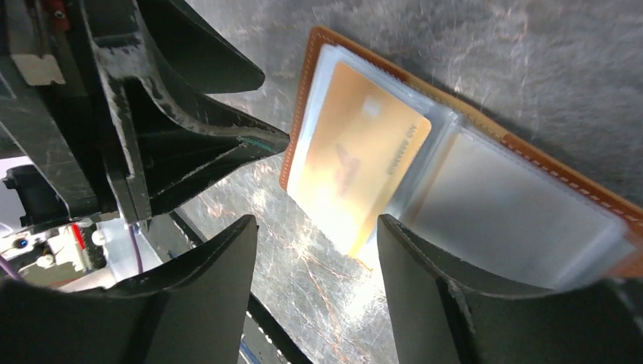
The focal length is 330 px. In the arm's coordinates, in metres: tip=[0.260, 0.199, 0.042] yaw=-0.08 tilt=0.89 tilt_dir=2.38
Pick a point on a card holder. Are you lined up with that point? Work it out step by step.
Card holder: at (597, 214)
Going straight down, the gripper lands at: (353, 203)
Offset right in the image ≈ 0.092 m
Offset up in the image ≈ 0.025 m, ignoring height (the point only appears below the landing spot because of the viewpoint)
Image right, in the arm's axes = (cos(yaw), sin(yaw)) = (cos(-0.08), sin(-0.08)) = (0.997, -0.080)
Image up, in the arm's axes = (-sin(yaw), cos(yaw)) = (0.080, 0.997)
Move = offset right · image right + offset up · image up = 0.092 · (0.997, -0.080) + 0.025 · (0.080, 0.997) = (0.094, 0.018) m
New position = tip + move = (0.260, 0.199) + (0.094, 0.018) = (0.354, 0.217) m
Distance to move = √(0.094² + 0.018²) = 0.096 m
Lined up (within 0.02 m)? 0.096 ≥ 0.02, so no
